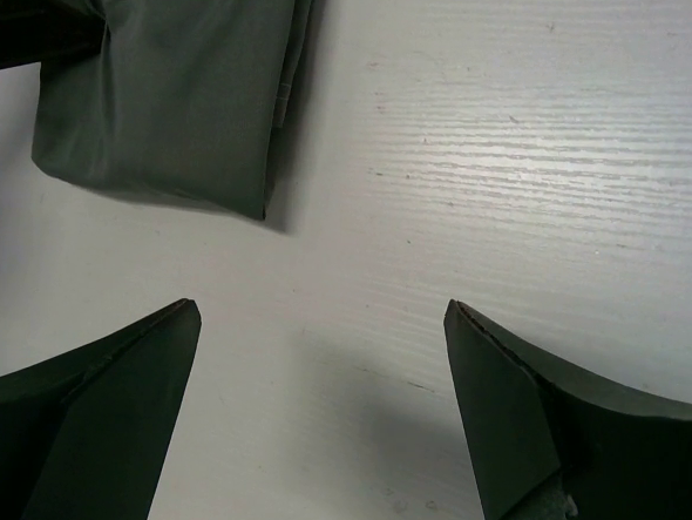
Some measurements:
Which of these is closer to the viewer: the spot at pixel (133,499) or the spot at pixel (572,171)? The spot at pixel (133,499), by the look of it.
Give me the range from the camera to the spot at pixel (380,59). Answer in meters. It's about 0.215 metres away.
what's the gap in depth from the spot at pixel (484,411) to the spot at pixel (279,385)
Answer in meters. It's 0.123 metres farther away.
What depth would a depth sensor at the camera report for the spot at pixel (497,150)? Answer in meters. The depth is 0.190 metres.
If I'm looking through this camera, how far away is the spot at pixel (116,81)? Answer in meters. Estimated at 0.268 metres.
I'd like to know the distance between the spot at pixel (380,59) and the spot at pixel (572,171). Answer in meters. I get 0.100 metres.
